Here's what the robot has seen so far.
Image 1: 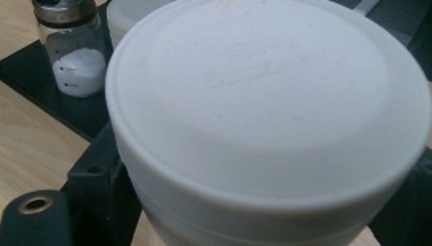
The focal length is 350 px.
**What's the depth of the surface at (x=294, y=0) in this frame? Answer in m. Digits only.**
0.081

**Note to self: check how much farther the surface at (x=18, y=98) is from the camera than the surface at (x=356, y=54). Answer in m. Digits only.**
0.307

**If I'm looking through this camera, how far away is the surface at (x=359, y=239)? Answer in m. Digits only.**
0.302

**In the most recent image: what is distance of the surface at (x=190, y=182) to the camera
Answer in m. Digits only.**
0.052

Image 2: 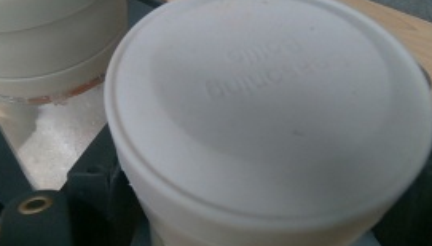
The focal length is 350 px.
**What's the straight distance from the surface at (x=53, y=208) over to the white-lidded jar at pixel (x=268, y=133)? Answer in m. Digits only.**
0.042

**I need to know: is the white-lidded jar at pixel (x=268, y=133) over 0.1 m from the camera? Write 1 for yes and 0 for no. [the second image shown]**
0

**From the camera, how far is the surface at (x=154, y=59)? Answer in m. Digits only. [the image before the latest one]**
0.067

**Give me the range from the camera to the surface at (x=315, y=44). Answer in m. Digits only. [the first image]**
0.071

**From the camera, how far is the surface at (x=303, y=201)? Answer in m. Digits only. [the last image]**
0.051

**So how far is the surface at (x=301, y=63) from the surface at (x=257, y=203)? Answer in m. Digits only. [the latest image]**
0.029

